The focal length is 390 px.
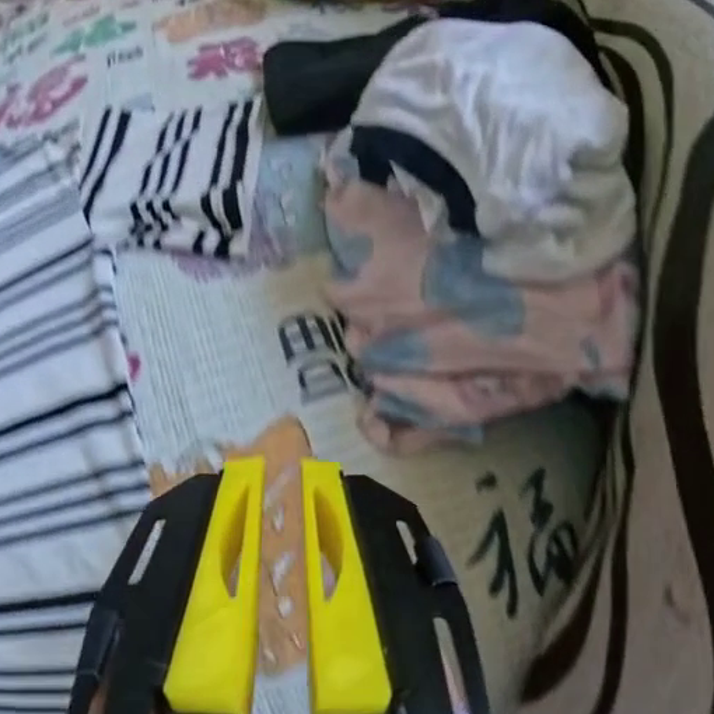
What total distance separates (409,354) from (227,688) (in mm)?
203

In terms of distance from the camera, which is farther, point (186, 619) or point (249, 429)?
point (249, 429)

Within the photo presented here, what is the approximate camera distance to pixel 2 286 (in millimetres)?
256

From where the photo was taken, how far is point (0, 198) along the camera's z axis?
293 mm

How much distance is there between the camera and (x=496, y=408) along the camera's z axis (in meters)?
0.213

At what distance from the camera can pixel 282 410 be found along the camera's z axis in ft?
0.815

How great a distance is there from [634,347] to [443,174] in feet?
0.418

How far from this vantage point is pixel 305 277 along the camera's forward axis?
11.32 inches

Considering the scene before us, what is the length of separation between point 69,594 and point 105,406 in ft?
0.437

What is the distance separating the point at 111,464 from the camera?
0.218 metres

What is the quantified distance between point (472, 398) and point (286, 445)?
116 millimetres

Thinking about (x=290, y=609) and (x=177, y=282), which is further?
(x=177, y=282)

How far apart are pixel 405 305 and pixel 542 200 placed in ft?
0.308

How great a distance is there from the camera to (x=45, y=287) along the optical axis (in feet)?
0.850

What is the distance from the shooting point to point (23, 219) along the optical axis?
284 millimetres

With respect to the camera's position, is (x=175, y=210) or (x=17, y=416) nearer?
(x=17, y=416)

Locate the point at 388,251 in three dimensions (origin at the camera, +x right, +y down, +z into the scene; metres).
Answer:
(0.020, -0.065, 0.246)

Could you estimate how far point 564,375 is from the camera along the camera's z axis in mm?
195

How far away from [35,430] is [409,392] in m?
0.258

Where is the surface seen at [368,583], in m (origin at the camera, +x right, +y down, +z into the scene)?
(0.004, 0.044, 0.070)

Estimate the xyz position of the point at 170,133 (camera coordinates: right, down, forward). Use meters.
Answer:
(-0.160, -0.220, 0.327)
